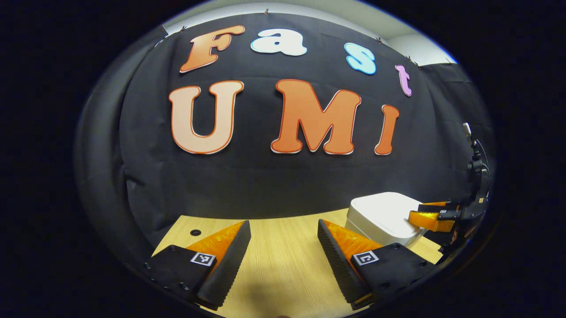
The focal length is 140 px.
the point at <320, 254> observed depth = 39.4cm
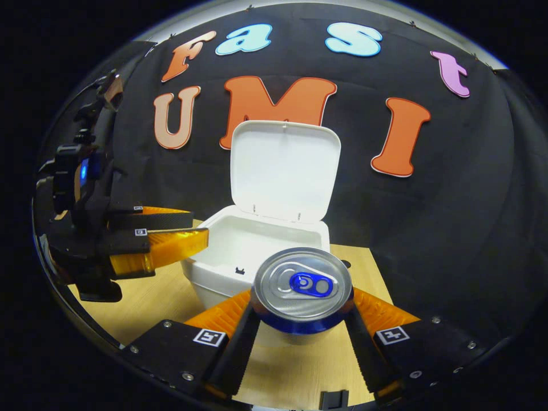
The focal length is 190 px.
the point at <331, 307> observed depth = 8.7cm
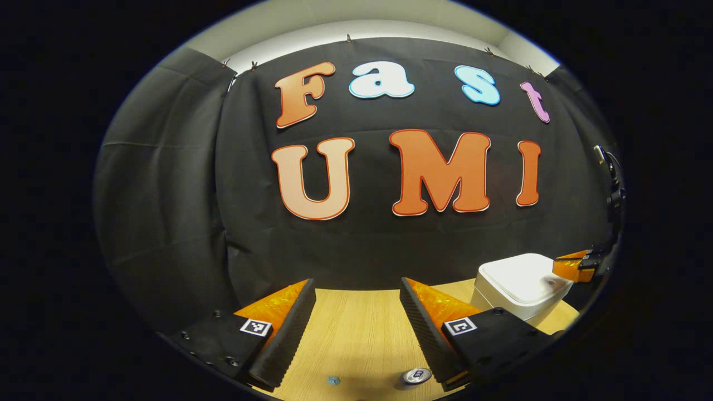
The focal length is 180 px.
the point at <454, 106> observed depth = 43.8cm
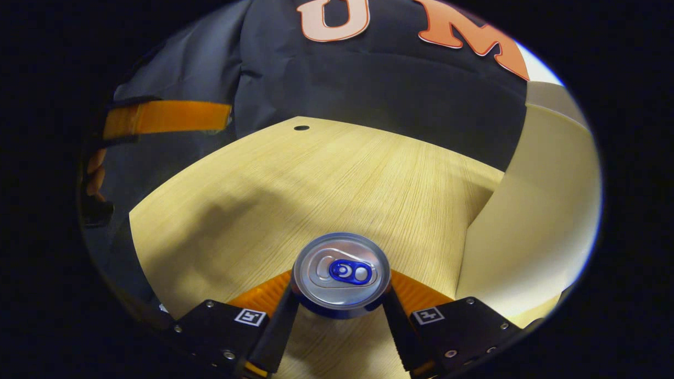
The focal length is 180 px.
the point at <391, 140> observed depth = 49.4cm
